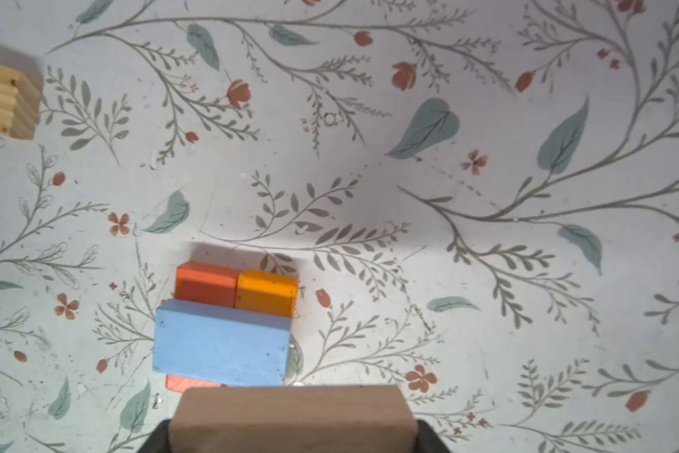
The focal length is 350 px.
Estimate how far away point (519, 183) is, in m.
0.160
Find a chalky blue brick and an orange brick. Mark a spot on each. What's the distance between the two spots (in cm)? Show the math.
Chalky blue brick: pixel (220, 345), depth: about 15.2 cm
Orange brick: pixel (265, 291), depth: about 16.3 cm
Gap across the image: about 2.8 cm
Depth gap = 16.3 - 15.2 = 1.1 cm
Total distance = sqrt(gap across the image^2 + depth gap^2) = sqrt(2.8^2 + 1.1^2) = 3.0 cm
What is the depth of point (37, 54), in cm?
17.5
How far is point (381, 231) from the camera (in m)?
0.169
